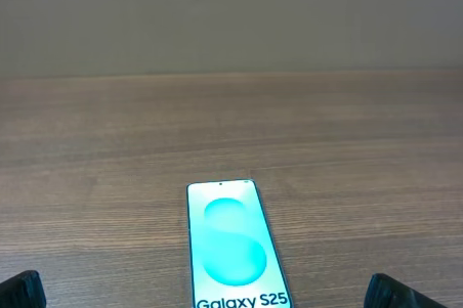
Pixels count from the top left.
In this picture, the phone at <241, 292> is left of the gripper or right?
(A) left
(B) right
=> B
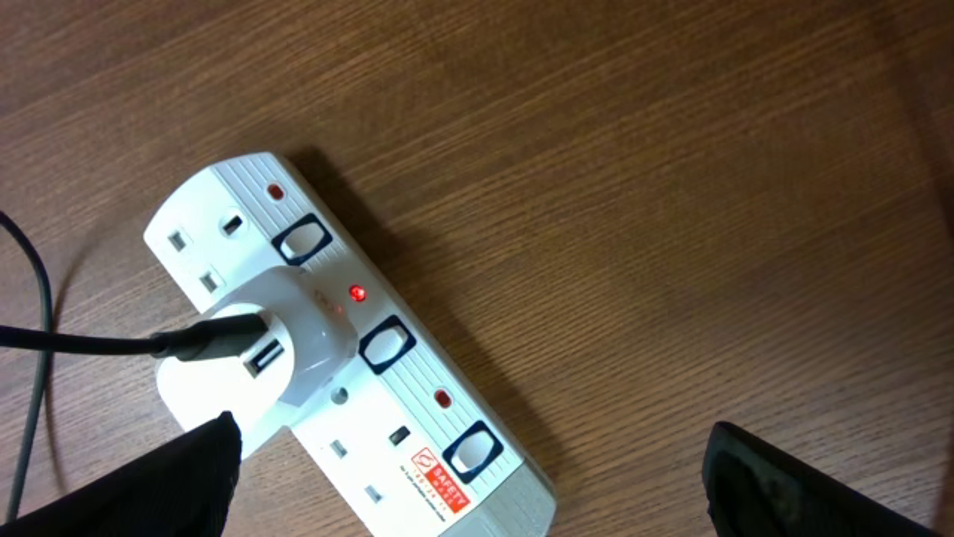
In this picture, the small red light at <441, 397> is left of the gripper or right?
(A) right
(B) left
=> B
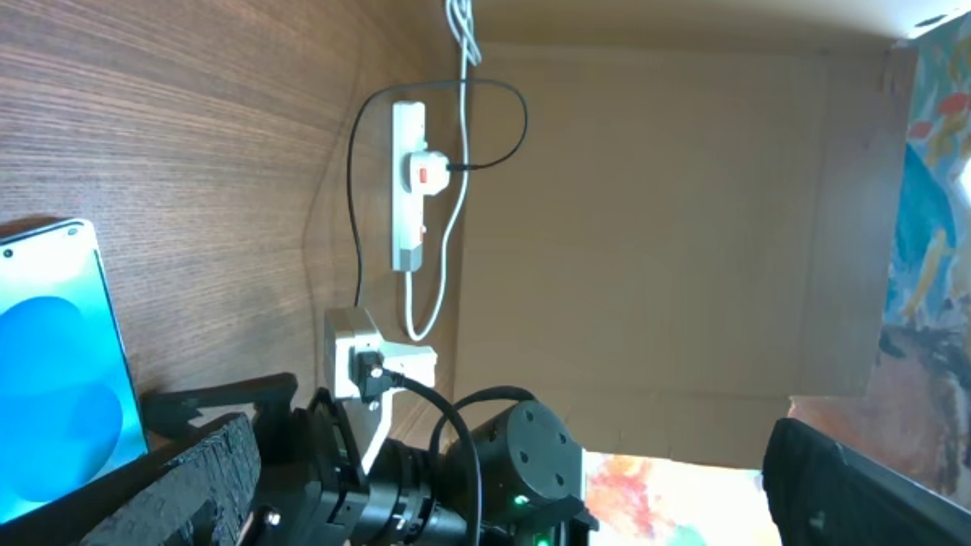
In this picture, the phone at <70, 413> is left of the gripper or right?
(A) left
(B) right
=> A
